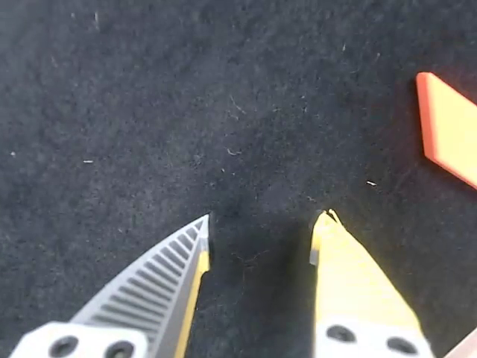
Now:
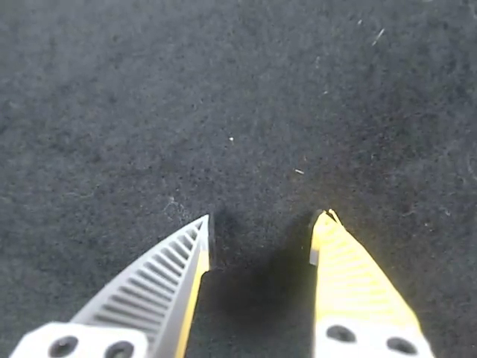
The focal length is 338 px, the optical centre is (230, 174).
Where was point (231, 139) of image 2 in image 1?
[13, 153]
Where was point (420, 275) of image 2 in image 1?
[253, 218]
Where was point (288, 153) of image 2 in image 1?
[69, 148]
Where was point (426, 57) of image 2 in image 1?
[147, 23]
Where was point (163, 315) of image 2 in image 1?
on the gripper
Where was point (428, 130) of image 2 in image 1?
[185, 86]
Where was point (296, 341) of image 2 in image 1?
hidden
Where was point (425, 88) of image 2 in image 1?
[162, 50]
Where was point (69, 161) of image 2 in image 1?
out of view
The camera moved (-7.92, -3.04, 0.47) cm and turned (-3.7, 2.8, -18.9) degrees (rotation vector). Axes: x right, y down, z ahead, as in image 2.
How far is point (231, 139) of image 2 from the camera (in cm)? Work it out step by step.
In image 1: (13, 153)
Lens distortion: small
Corrected for the turn = (13, 153) rotated by (3.7, -2.8, 18.9) degrees = (9, 55)
Parallax in x = 9 − 231 = -222 px
Pixels from centre = 9 − 230 = -221 px
Depth = (focal length × move right − pixels from centre × move ahead) ÷ parallax = (338 × (-7.92) − (-221) × 0.47) ÷ (-222) = (-2676.96 − (-103.87)) ÷ (-222) = -2573.09 ÷ (-222) = 11.6 cm
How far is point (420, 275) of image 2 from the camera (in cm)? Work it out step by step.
In image 1: (253, 218)
Lens distortion: small
Corrected for the turn = (253, 218) rotated by (3.7, -2.8, 18.9) degrees = (225, 199)
Parallax in x = 225 − 420 = -195 px
Pixels from centre = 225 − 230 = -5 px
Depth = (focal length × move right − pixels from centre × move ahead) ÷ parallax = (338 × (-7.92) − (-5) × 0.47) ÷ (-195) = (-2676.96 − (-2.35)) ÷ (-195) = -2674.61 ÷ (-195) = 13.7 cm
